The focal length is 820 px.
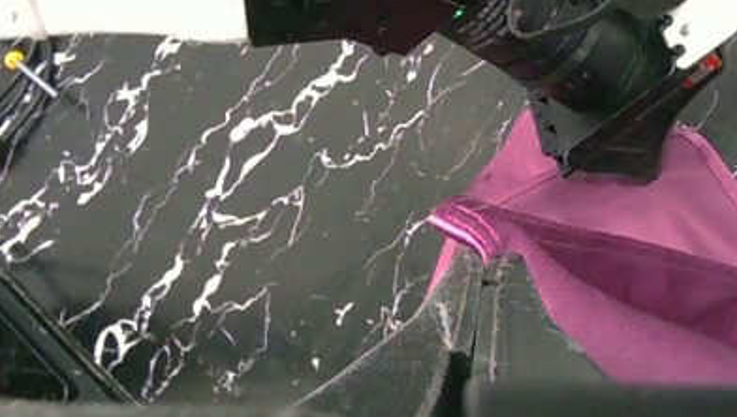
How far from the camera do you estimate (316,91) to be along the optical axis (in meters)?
0.59

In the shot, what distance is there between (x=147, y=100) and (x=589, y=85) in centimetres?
39.6

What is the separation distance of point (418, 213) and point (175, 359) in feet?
0.62

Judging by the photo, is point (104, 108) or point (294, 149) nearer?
point (294, 149)

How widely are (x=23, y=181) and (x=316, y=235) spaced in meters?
0.26

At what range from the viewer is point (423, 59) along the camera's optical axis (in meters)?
0.56

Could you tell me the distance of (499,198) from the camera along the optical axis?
1.620 ft

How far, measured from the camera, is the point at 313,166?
57.1 centimetres

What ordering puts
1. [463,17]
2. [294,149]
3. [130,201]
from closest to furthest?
1. [463,17]
2. [294,149]
3. [130,201]

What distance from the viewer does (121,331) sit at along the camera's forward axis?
1.976ft

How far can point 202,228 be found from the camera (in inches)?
23.52

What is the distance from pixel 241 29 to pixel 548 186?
251 millimetres

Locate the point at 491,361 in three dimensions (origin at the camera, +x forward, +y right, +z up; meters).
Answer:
(0.091, 0.014, -0.017)

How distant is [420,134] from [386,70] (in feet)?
0.19

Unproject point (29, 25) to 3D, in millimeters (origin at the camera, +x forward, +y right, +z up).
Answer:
(283, -106, 59)

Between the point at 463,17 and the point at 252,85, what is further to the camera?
the point at 252,85

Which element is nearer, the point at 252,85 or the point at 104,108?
the point at 252,85

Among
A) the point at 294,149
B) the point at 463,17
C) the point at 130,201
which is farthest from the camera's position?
the point at 130,201

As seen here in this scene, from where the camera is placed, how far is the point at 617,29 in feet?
1.11

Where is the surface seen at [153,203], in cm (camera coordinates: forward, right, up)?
(62.2, -14.9, 0.4)

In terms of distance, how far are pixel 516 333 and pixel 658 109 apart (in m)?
0.31

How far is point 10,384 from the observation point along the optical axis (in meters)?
0.63

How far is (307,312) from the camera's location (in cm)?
54.2
